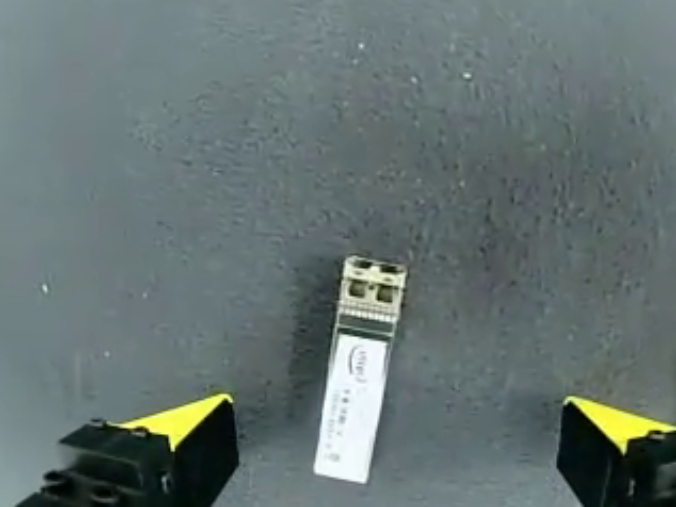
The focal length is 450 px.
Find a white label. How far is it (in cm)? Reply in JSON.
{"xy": [355, 395], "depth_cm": 10.1}
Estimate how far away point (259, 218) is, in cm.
10.9
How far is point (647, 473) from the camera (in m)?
0.062
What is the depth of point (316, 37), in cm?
10.8
